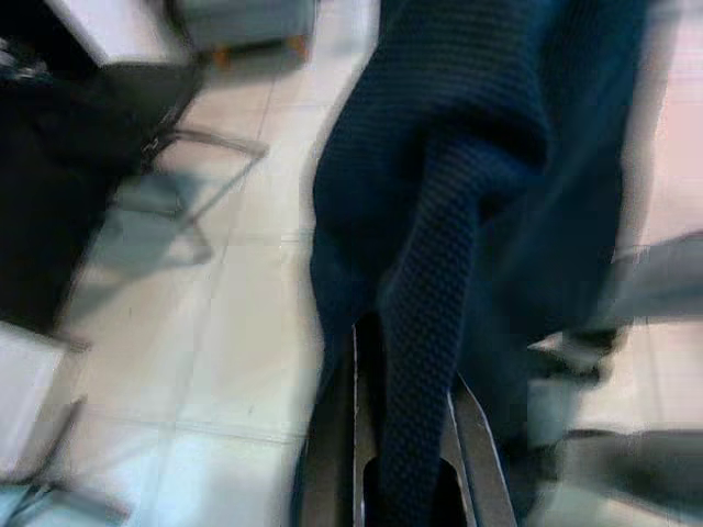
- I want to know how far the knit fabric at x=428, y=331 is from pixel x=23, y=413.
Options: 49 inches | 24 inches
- 49 inches
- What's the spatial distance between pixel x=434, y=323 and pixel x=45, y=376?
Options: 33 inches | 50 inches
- 50 inches
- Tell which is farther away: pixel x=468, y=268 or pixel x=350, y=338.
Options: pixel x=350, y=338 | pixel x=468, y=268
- pixel x=350, y=338
